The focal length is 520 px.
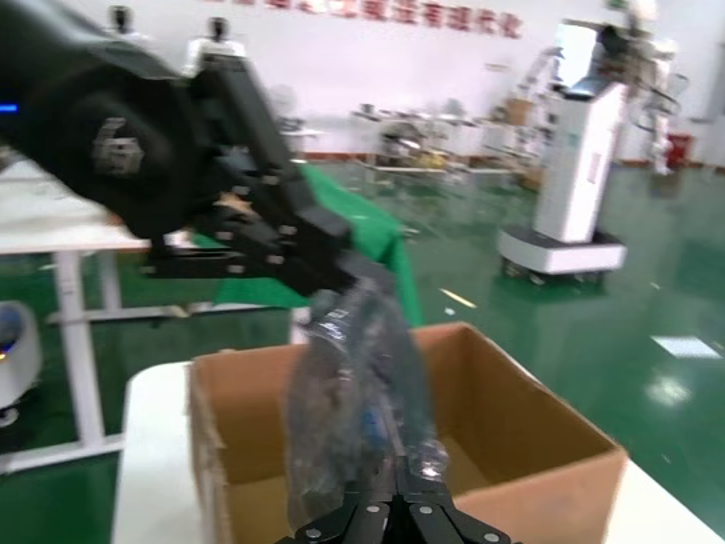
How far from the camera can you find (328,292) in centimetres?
22.6

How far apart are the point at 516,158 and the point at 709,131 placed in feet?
8.370

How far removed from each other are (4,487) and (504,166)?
5.752 metres

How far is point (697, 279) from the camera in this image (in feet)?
11.059

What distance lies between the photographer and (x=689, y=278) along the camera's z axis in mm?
3387

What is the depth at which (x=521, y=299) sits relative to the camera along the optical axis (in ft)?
9.563

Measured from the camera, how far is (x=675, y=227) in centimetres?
450.7

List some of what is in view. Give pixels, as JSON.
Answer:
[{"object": "bag", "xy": [349, 396]}]

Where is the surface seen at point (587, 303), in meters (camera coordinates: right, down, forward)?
(1.253, 0.175, 2.900)

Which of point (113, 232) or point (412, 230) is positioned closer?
point (113, 232)

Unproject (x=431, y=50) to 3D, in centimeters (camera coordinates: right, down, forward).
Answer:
(79.0, -255.0, 600.9)

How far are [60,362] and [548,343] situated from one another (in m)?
2.095

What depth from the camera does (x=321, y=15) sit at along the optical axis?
18.549ft

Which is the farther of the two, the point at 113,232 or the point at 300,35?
the point at 300,35

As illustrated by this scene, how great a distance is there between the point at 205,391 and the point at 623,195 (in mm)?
5805

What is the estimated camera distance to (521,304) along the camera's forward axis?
9.300 ft

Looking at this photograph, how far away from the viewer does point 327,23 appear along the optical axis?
18.674ft

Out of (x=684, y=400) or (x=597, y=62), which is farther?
(x=597, y=62)
